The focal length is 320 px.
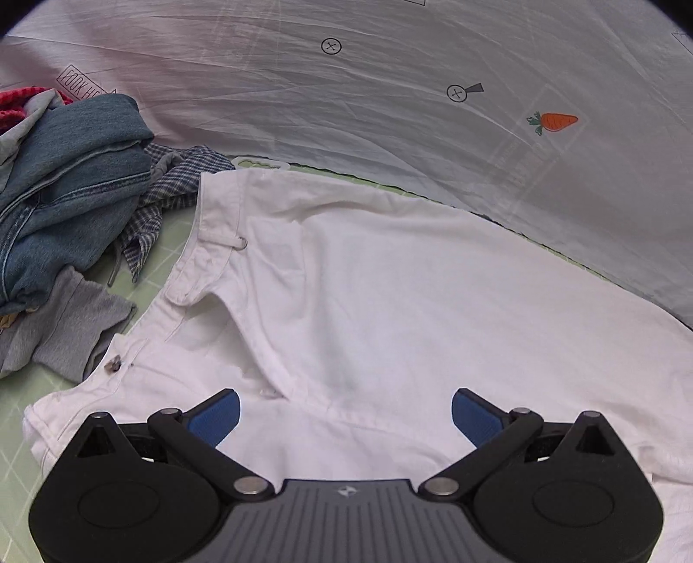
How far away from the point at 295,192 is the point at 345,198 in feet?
0.18

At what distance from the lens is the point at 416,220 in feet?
1.15

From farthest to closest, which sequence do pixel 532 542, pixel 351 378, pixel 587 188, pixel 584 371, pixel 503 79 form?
pixel 587 188 → pixel 503 79 → pixel 584 371 → pixel 351 378 → pixel 532 542

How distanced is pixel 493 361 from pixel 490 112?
1.126 ft

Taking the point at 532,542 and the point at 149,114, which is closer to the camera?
the point at 532,542

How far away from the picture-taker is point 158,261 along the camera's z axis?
11.36 inches

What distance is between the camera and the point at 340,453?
6.59 inches

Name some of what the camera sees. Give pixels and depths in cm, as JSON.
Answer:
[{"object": "dark button", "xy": [114, 364], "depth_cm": 19.1}]

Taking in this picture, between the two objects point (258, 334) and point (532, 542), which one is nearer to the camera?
point (532, 542)

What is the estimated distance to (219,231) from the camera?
0.28 m

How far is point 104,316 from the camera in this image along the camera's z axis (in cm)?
22.1

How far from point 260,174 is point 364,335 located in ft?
0.65

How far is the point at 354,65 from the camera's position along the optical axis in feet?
1.16

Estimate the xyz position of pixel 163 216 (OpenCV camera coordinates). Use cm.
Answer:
(-22.4, -12.1, 33.5)

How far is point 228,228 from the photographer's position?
0.911 feet

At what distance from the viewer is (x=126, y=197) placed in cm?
25.1

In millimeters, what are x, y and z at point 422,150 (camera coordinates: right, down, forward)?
(107, -239, 418)

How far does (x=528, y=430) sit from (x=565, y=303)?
0.30 m
